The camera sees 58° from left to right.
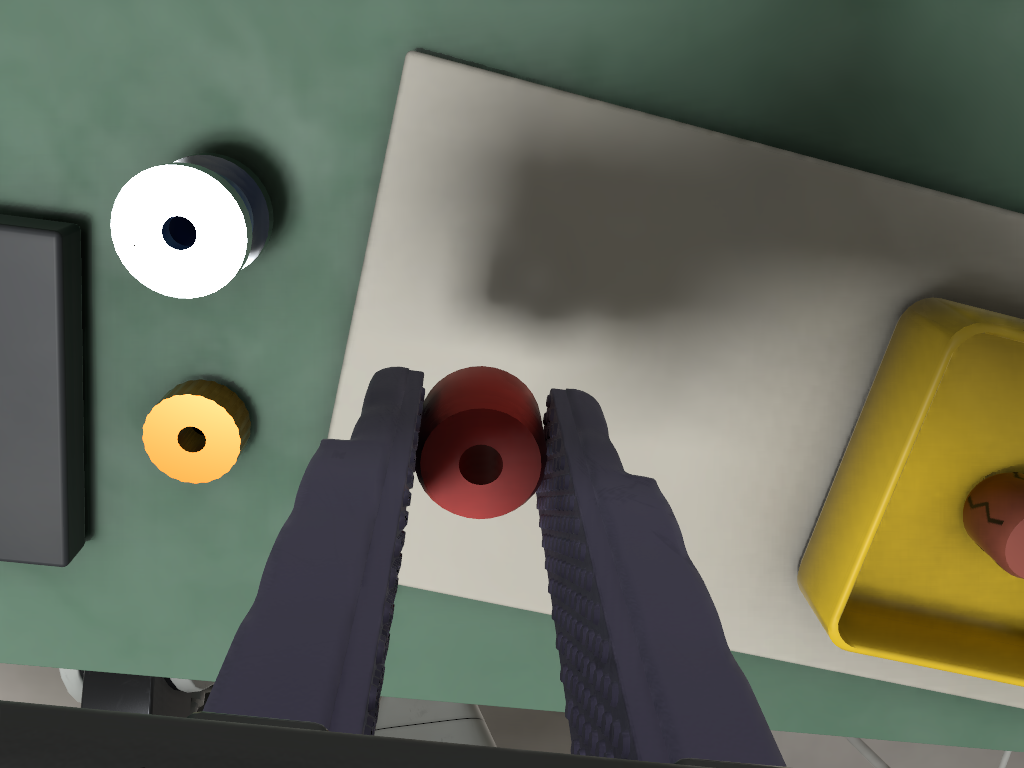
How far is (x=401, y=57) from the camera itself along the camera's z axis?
10.44 inches

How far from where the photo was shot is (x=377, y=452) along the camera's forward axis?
0.155 metres

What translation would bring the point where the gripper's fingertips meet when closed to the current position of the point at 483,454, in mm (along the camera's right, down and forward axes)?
(1, 6, -2)

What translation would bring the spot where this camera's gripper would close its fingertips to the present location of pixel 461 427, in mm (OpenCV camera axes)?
(-3, -1, -22)

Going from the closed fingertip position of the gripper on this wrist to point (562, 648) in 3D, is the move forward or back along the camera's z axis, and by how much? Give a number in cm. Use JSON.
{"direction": "back", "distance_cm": 6.5}

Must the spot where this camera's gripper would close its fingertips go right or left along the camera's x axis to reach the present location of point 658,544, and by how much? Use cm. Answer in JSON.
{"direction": "right", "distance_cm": 2.9}

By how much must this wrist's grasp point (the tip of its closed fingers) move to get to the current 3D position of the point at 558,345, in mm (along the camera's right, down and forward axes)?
(22, -22, 79)

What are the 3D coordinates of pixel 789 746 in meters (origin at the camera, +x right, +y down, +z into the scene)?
(0.424, 0.554, 1.398)

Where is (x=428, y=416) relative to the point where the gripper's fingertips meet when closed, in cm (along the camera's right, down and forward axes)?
(-1.0, -0.3, -1.7)

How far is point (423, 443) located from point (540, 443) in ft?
0.079

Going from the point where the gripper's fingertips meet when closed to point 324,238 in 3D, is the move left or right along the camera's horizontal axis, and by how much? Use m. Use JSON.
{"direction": "left", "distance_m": 0.051}

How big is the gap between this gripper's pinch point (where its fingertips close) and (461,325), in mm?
82

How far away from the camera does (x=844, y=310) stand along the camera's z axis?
0.287 meters

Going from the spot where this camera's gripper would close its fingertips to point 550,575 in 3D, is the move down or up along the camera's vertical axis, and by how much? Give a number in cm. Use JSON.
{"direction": "down", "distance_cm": 2.5}

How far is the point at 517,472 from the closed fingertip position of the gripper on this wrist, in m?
0.021

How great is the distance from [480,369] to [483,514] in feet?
0.107

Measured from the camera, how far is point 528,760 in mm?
75

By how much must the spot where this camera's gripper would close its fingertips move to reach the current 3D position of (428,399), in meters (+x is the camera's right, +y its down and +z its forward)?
(-0.011, -0.007, -0.005)

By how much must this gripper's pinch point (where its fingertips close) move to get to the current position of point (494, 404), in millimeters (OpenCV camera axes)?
(4, -6, -22)

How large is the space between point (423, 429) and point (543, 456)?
1.00 inches
